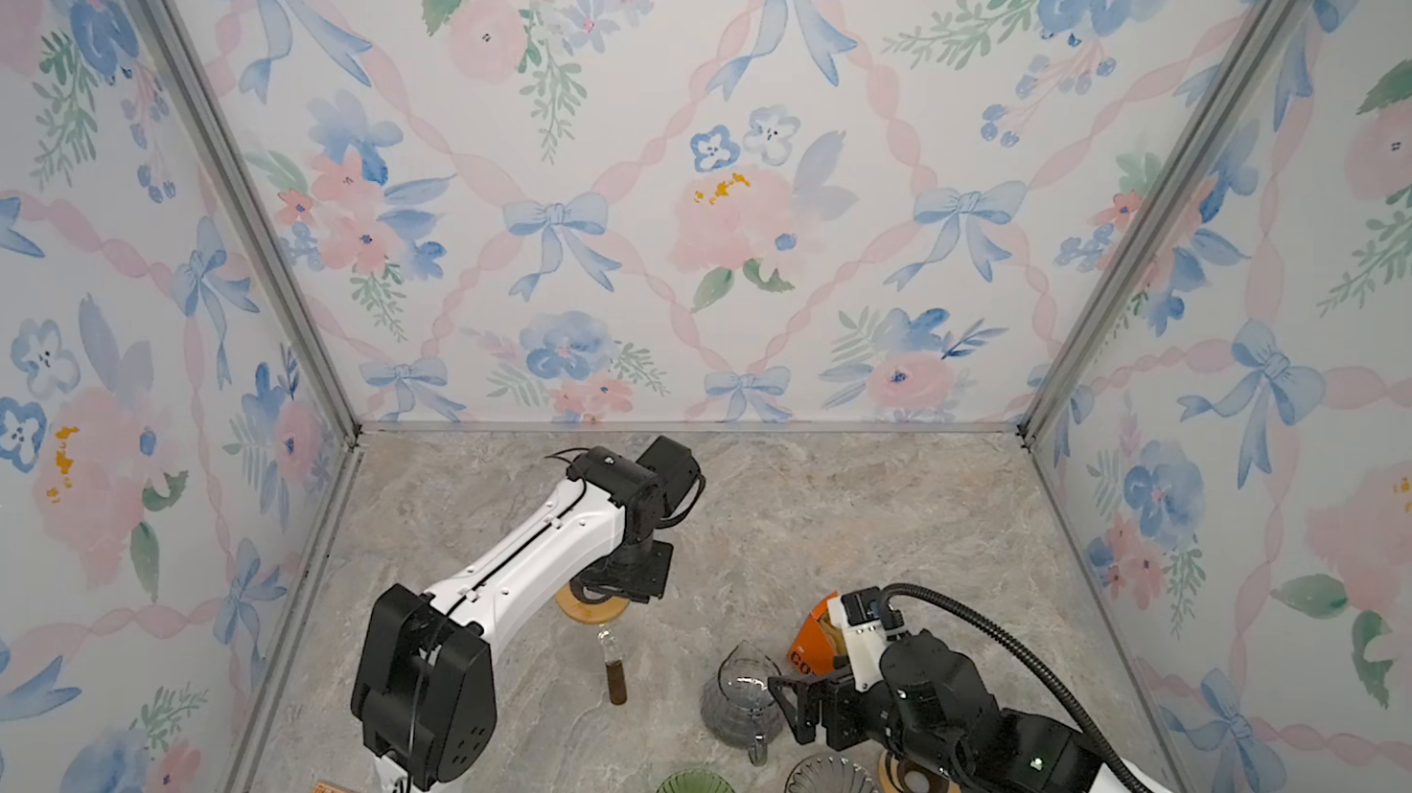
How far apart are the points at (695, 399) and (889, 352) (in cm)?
33.0
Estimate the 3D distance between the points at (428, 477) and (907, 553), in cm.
76.9
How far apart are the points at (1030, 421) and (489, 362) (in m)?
0.946
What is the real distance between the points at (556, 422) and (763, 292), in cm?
43.2
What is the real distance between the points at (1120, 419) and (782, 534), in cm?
52.6
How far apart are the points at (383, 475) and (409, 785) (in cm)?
73.7
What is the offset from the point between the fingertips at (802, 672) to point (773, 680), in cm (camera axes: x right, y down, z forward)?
-3.9, -0.1, -3.8
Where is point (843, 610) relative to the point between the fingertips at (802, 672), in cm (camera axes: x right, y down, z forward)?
2.1, -8.0, -8.3
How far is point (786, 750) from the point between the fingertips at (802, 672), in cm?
17.3
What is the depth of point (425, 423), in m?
1.281
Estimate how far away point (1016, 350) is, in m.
1.178
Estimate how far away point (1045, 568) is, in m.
1.066
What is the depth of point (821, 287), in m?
1.085
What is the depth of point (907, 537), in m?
1.105
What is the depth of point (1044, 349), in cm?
116.8
